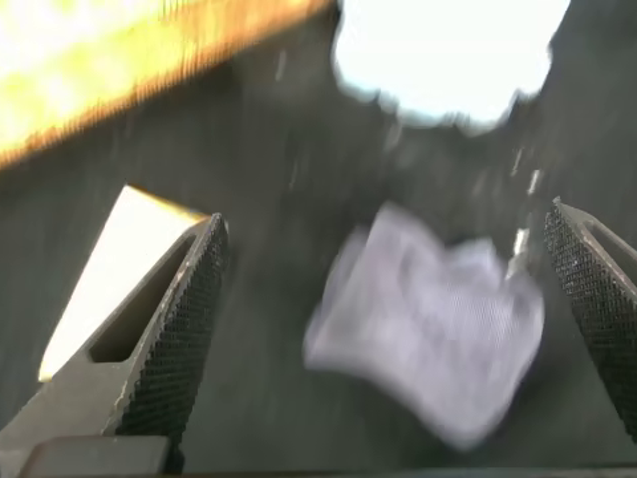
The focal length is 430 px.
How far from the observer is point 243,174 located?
10.73 inches

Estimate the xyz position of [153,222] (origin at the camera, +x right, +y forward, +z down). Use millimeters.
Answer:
(-91, 245, -9)

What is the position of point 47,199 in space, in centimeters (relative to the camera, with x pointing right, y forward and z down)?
(-15.5, 25.7, -2.3)

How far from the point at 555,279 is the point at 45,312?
0.31 m

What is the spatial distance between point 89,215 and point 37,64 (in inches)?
3.26

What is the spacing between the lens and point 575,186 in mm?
299

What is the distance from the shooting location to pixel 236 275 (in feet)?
0.85

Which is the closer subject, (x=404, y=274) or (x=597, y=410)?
(x=404, y=274)

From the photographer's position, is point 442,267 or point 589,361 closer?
point 442,267

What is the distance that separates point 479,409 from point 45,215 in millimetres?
267

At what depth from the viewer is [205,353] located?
104mm

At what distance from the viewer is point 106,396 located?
0.232ft

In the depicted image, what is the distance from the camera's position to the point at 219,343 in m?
0.25

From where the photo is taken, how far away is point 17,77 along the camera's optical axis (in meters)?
0.21

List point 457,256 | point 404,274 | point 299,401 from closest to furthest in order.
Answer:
1. point 404,274
2. point 299,401
3. point 457,256

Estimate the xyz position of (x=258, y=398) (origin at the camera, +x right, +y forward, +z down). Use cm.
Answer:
(-3.4, 24.6, 9.0)

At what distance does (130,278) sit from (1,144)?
0.10m

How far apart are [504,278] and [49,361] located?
258 millimetres

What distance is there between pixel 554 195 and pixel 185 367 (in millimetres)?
290

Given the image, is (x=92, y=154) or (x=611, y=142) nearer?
(x=92, y=154)

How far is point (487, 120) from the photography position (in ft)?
0.86

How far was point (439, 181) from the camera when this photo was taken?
0.943 ft

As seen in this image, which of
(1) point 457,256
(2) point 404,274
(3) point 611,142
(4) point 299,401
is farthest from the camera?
(3) point 611,142
